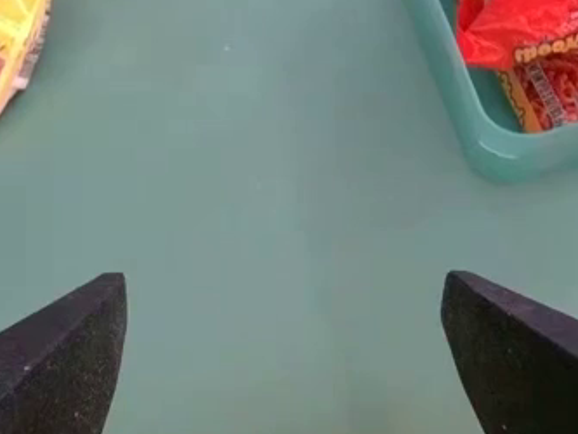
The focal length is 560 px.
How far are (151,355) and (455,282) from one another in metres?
0.22

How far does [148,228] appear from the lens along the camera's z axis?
0.32 m

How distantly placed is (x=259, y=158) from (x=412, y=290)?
0.11 meters

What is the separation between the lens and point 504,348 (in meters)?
0.09

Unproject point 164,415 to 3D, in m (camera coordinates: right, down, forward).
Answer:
(-0.064, 0.100, 0.284)

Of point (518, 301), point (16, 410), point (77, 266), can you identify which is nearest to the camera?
point (16, 410)

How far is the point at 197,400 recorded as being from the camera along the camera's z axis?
285mm

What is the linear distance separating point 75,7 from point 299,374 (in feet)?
0.96

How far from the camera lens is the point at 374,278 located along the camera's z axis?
294 mm

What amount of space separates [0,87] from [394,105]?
239 millimetres

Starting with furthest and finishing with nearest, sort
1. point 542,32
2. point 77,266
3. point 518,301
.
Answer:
point 77,266 > point 542,32 > point 518,301

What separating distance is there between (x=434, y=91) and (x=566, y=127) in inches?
3.58

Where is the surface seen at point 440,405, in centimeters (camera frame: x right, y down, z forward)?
(6.9, 8.7, 27.0)

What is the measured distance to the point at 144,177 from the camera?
33.0cm

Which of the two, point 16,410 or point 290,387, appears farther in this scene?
point 290,387

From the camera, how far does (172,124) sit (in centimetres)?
34.1

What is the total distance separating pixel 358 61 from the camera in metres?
0.34

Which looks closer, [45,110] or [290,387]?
[290,387]

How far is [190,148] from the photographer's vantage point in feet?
1.09

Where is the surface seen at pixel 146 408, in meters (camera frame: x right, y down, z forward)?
(-0.073, 0.098, 0.286)

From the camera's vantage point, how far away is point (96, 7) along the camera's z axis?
38.4cm

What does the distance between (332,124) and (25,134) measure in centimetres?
19.6
